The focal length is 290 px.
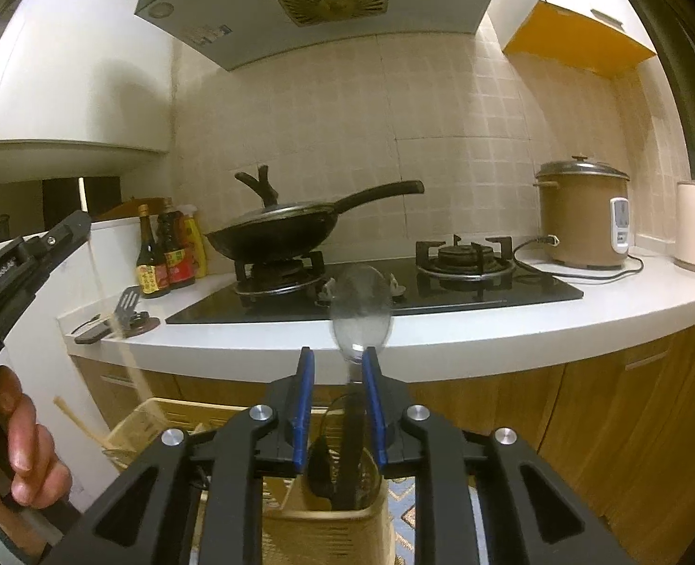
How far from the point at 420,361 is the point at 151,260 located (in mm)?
762

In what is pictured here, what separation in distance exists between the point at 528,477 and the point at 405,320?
0.322 m

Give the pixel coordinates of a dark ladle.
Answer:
[321,472]

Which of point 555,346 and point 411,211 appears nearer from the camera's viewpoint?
point 555,346

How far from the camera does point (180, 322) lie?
1.488 ft

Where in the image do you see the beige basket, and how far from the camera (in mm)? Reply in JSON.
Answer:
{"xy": [331, 533], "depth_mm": 95}

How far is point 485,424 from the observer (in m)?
0.338

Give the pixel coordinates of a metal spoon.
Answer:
(362, 307)

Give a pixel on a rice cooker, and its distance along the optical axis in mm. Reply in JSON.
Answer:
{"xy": [580, 213], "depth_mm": 470}

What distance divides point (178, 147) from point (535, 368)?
1.232 m

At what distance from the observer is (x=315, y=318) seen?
41.5 cm

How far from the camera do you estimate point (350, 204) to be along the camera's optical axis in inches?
20.77

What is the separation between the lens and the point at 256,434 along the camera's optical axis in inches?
2.75

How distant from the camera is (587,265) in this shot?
0.487 metres

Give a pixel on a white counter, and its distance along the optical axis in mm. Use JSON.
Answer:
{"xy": [435, 331], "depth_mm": 329}

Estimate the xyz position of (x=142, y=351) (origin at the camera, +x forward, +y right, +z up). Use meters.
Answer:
(0.378, -0.333, -0.111)

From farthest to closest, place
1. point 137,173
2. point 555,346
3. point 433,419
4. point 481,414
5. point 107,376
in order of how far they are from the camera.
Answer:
1. point 137,173
2. point 107,376
3. point 481,414
4. point 555,346
5. point 433,419

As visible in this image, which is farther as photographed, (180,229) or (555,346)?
(180,229)

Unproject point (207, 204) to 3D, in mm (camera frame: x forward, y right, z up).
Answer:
(924, -498, 281)

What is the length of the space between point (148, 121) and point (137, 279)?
572 millimetres

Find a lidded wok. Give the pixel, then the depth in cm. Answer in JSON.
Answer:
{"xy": [275, 227], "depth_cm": 51.3}

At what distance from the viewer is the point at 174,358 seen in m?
0.366

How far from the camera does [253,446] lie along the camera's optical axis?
0.215 ft
